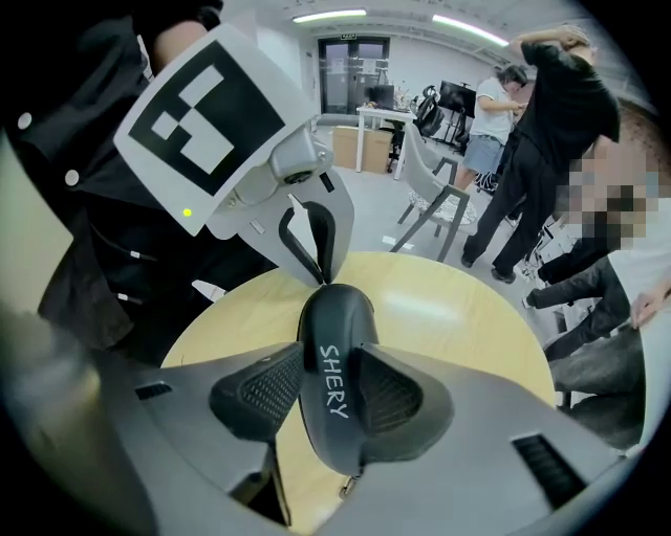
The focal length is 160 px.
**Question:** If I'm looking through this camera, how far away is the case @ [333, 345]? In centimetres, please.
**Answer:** 10.3 cm

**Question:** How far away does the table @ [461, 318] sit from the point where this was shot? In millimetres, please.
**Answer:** 141 mm

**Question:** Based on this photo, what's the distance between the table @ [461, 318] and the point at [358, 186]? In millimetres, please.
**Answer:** 1820 mm

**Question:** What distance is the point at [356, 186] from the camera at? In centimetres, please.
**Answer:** 167.4 cm

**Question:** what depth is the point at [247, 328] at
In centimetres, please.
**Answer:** 16.9 cm

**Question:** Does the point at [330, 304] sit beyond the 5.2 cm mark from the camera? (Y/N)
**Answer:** Y

